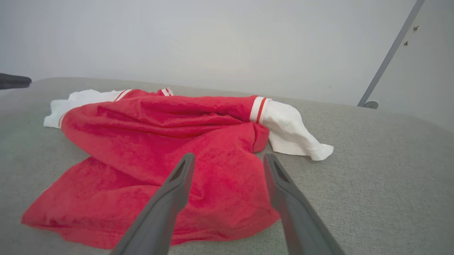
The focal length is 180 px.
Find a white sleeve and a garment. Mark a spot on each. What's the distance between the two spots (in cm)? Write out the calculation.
White sleeve: pixel (292, 141), depth ≈ 24.4 cm
Garment: pixel (137, 130), depth ≈ 24.7 cm
Offset in the image plane ≈ 21.7 cm
Depth offset = 24.7 − 24.4 = 0.3 cm
Total distance = √(offset in the image plane² + depth offset²) = √(21.7² + 0.3²) = 21.7 cm
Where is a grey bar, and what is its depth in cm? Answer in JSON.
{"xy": [376, 80], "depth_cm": 50.3}
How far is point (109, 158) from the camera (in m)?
0.219
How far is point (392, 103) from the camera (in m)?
0.554
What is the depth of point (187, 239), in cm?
17.3
